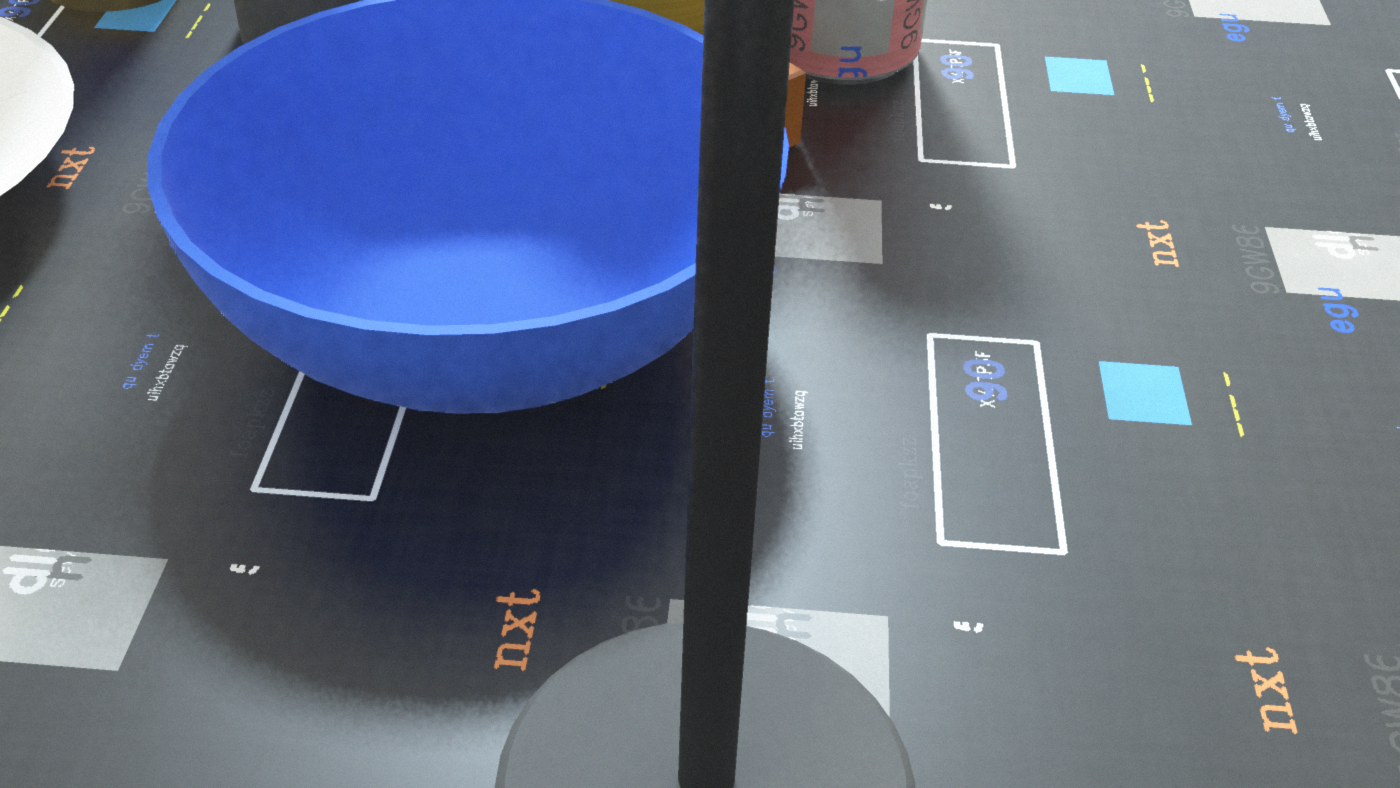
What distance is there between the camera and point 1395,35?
0.532 metres

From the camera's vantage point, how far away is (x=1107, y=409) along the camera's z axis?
1.257ft

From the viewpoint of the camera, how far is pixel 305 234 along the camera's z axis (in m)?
0.406

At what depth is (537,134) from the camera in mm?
434

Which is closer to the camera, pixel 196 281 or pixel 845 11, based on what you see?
pixel 196 281

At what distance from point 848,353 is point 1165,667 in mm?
116

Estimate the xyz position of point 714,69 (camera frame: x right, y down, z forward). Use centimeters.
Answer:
(0.2, -3.9, 18.7)

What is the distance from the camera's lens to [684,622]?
25.8 cm

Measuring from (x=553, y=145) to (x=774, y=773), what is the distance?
0.679 ft

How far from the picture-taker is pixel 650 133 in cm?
42.3

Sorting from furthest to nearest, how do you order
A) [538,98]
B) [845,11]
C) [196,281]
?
1. [845,11]
2. [538,98]
3. [196,281]

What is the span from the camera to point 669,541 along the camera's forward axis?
34.6 cm

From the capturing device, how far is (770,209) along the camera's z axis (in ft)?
0.657

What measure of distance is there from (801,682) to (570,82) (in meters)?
0.198

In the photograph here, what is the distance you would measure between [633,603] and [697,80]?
0.151 meters

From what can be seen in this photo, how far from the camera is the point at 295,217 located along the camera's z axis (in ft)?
1.330

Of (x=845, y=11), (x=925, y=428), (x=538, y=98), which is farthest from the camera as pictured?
(x=845, y=11)

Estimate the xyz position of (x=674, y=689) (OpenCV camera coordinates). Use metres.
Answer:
(-0.005, 0.058, 0.305)

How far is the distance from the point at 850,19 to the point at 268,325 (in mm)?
227

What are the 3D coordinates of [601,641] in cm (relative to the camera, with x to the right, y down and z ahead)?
(-2.1, 5.2, 32.4)

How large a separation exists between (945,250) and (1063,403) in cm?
6.7

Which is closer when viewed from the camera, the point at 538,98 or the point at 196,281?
the point at 196,281

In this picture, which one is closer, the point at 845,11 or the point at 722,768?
the point at 722,768
